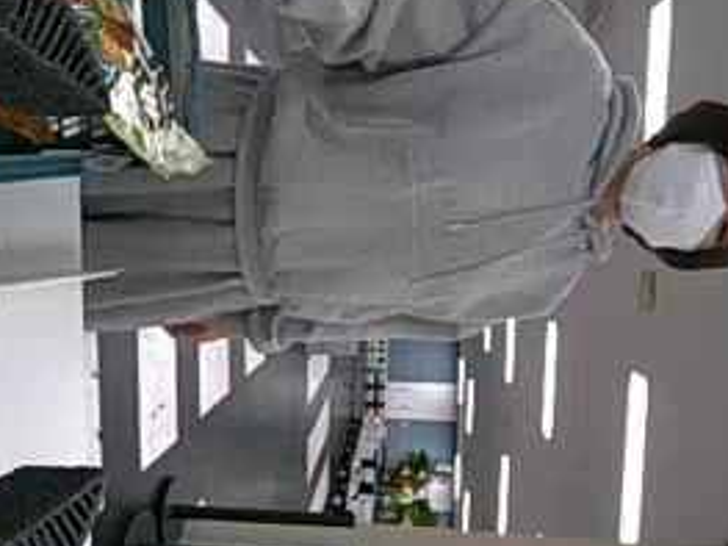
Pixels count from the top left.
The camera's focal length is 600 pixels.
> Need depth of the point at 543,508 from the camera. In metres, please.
6.44 meters.
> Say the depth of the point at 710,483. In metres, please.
3.14 meters.
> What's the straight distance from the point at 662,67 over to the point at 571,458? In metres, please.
3.45 meters.
